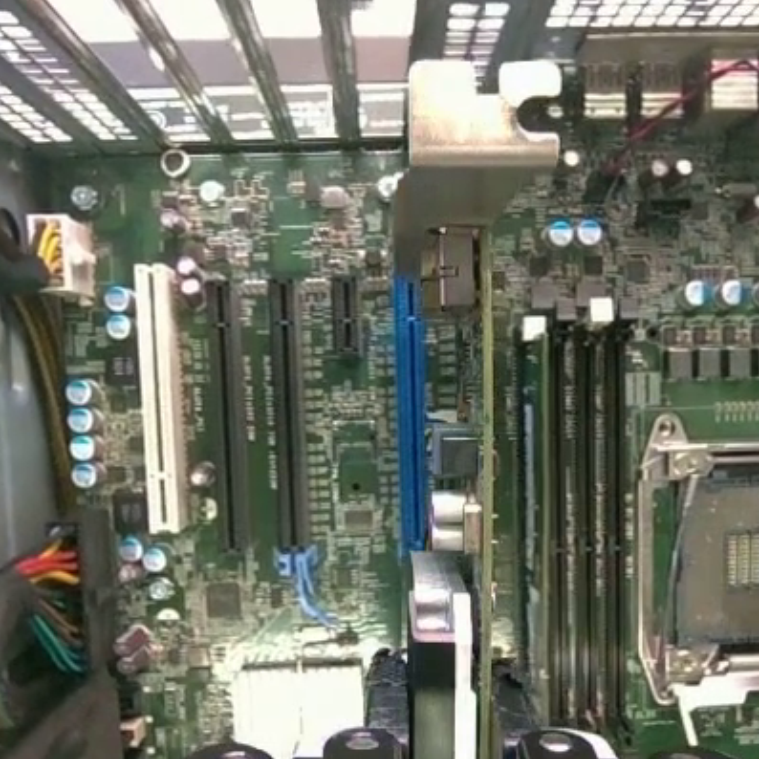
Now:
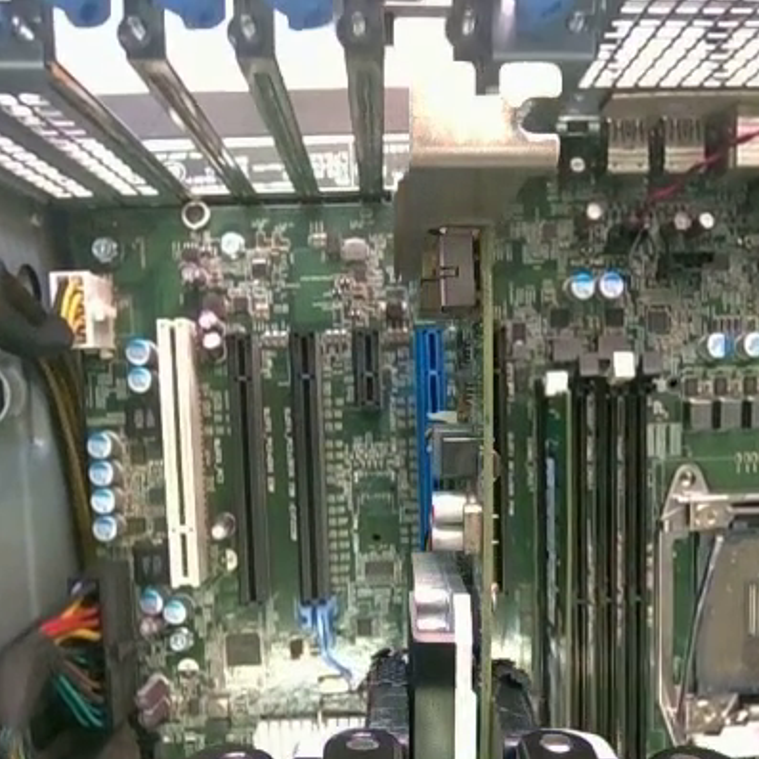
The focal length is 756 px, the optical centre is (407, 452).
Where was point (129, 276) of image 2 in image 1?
[108, 224]
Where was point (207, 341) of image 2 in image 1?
[186, 287]
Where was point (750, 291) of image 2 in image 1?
[729, 240]
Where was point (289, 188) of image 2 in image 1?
[269, 136]
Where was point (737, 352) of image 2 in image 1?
[715, 301]
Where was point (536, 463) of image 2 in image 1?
[515, 412]
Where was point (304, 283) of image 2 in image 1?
[284, 232]
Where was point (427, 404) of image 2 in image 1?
[405, 354]
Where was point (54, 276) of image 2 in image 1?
[32, 218]
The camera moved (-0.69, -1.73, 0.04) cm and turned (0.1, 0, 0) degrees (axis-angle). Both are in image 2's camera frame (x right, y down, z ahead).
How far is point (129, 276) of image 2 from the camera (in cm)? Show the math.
Match in image 1: (108, 224)
Lens distortion: small
Without the rotation = (108, 224) rotated by (-0.1, 0, 0) degrees = (108, 225)
Disparity in y = 225 − 276 = -51 px
Pixels from centre = 225 − 452 = -227 px
Depth = (focal length × move down − pixels from centre × move ahead) ÷ disparity = (756 × (-1.73) − (-227) × 0.04) ÷ (-51) = (-1307.88 − (-9.08)) ÷ (-51) = -1298.8 ÷ (-51) = 25.5 cm
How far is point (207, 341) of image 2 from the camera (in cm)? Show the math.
Match in image 1: (186, 287)
Lens distortion: small
Without the rotation = (186, 287) rotated by (-0.1, 0, 0) degrees = (186, 288)
Disparity in y = 288 − 341 = -53 px
Pixels from centre = 288 − 452 = -164 px
Depth = (focal length × move down − pixels from centre × move ahead) ÷ disparity = (756 × (-1.73) − (-164) × 0.04) ÷ (-53) = (-1307.88 − (-6.56)) ÷ (-53) = -1301.32 ÷ (-53) = 24.6 cm
